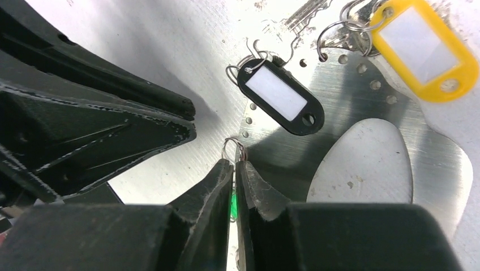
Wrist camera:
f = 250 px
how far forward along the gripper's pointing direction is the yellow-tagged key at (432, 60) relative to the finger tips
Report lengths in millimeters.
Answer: 6 millimeters
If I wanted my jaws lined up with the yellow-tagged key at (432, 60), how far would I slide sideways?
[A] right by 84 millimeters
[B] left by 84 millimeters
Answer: A
